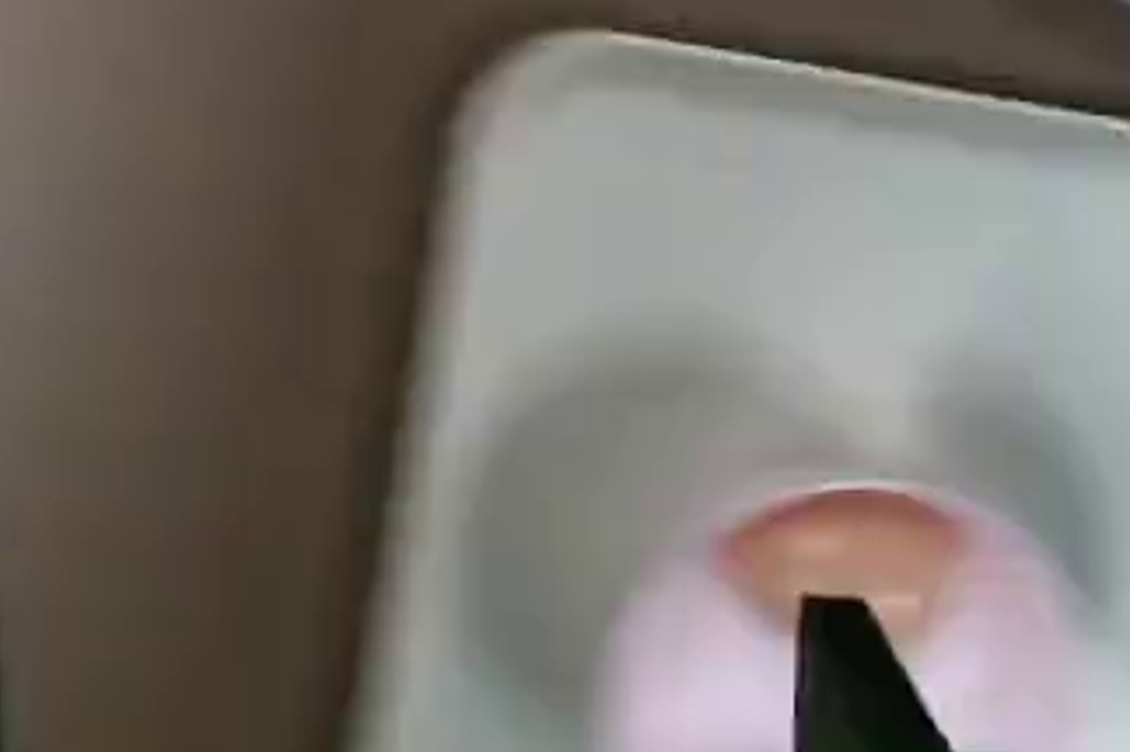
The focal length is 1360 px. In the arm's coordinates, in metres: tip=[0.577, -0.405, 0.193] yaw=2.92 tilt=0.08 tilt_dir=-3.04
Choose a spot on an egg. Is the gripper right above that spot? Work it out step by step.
Egg: pixel (851, 550)
Spot straight below the gripper: (400, 299)
Offset right in the picture ≈ 0.118 m
Offset up in the picture ≈ -0.067 m
Picture right, in the arm's axes = (cos(yaw), sin(yaw)) = (cos(2.92), sin(2.92)) = (-0.976, 0.220)
Picture up, in the arm's axes = (-sin(yaw), cos(yaw)) = (-0.220, -0.976)
Move = offset right × picture right + offset up × picture up = 0.118 × (-0.976, 0.220) + (-0.067) × (-0.220, -0.976) = (-0.100, 0.091) m
New position = tip + move = (0.577, -0.405) + (-0.100, 0.091) = (0.477, -0.314) m
Distance to move = √((-0.100)² + 0.091²) = 0.135 m
Lined up (within 0.02 m)? 0.135 ≥ 0.02, so no
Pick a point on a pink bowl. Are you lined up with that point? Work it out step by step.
Pink bowl: pixel (753, 715)
Spot straight below the gripper: (400, 299)
Offset right in the picture ≈ 0.093 m
Offset up in the picture ≈ -0.113 m
Picture right, in the arm's axes = (cos(yaw), sin(yaw)) = (cos(2.92), sin(2.92)) = (-0.976, 0.220)
Picture up, in the arm's axes = (-sin(yaw), cos(yaw)) = (-0.220, -0.976)
Move = offset right × picture right + offset up × picture up = 0.093 × (-0.976, 0.220) + (-0.113) × (-0.220, -0.976) = (-0.066, 0.131) m
New position = tip + move = (0.577, -0.405) + (-0.066, 0.131) = (0.511, -0.274) m
Distance to move = √((-0.066)² + 0.131²) = 0.147 m
Lined up (within 0.02 m)? 0.147 ≥ 0.02, so no
